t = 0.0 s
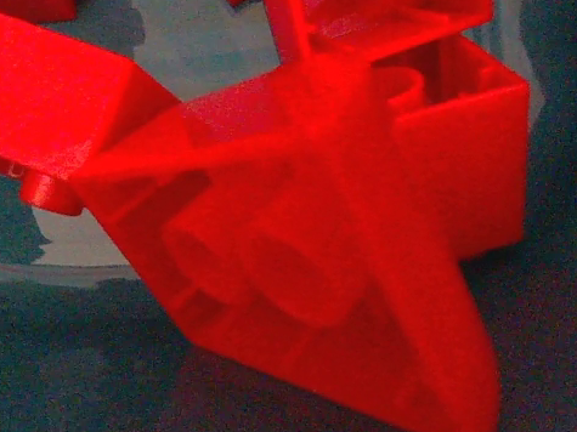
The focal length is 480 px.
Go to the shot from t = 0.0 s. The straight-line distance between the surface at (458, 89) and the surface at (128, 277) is 0.07 m.
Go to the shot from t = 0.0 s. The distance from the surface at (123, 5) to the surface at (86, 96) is 0.05 m.
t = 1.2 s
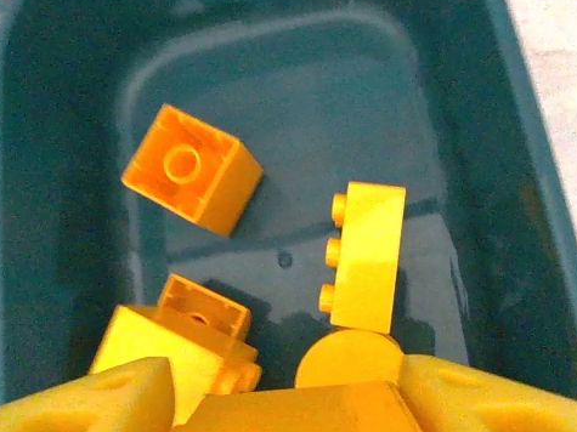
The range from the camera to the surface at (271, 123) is 0.21 m.
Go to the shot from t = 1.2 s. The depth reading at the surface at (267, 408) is 0.09 m.
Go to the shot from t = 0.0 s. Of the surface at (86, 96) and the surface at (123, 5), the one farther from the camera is the surface at (123, 5).
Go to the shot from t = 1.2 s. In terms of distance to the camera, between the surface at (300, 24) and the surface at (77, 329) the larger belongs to the surface at (300, 24).
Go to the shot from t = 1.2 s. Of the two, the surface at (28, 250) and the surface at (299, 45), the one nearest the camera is the surface at (28, 250).
